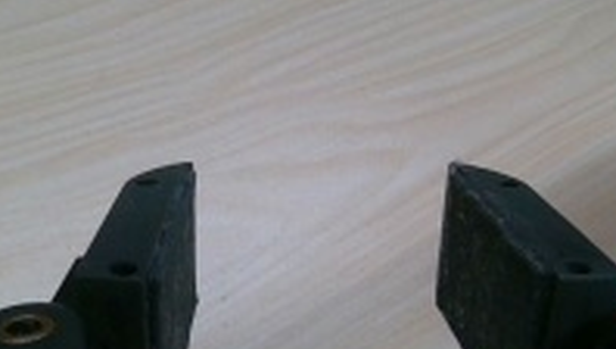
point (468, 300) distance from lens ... 102 mm
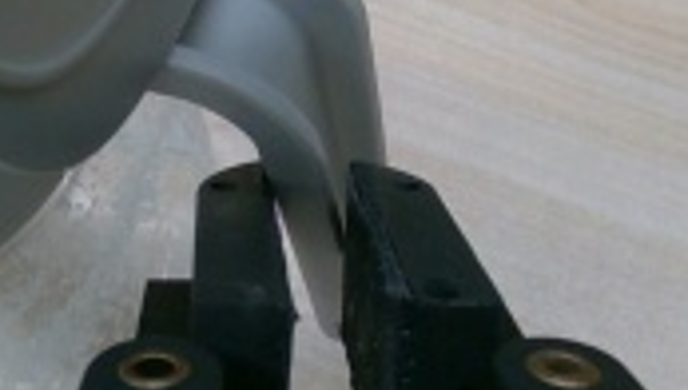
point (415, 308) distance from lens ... 76 mm
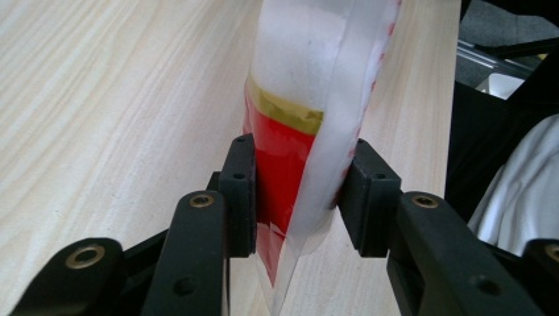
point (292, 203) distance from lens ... 86 mm
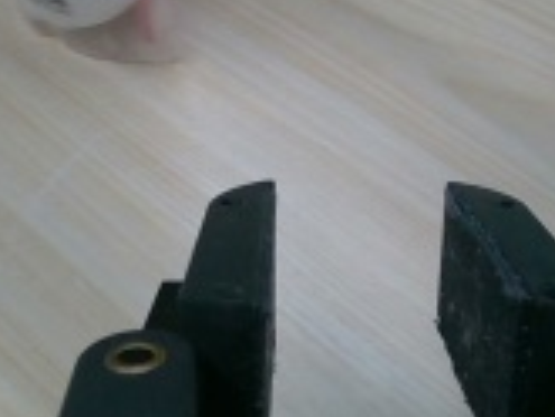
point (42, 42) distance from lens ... 259 mm
